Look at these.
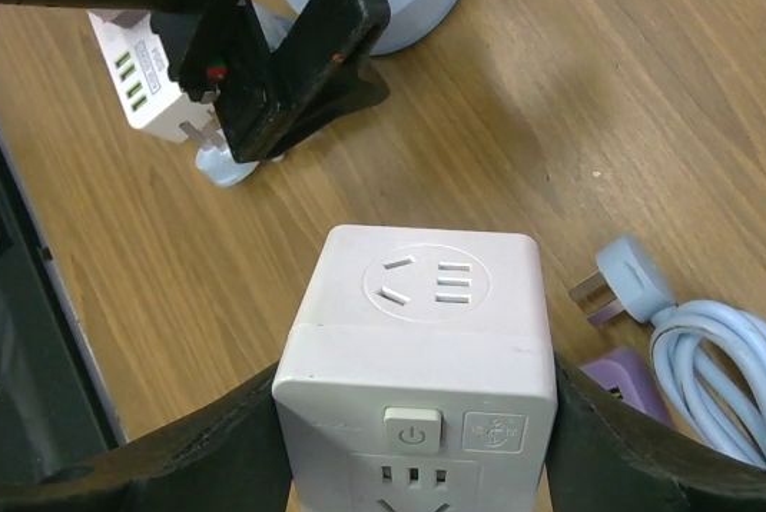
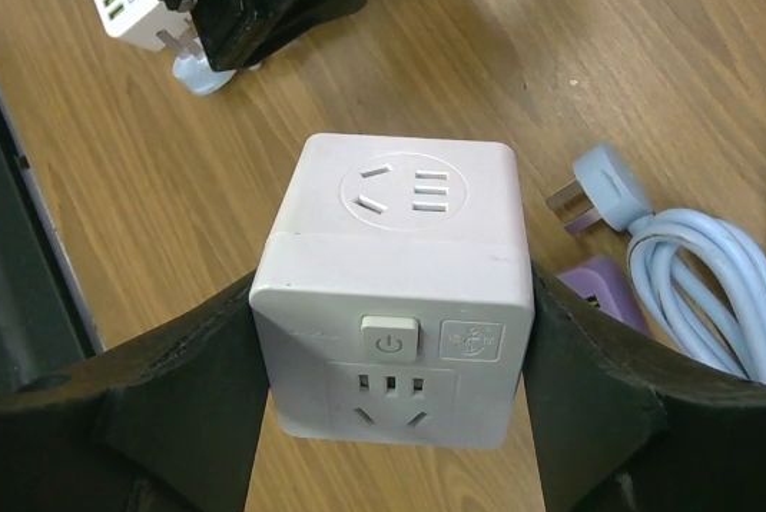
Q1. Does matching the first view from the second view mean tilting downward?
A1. no

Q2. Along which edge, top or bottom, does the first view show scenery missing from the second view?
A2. top

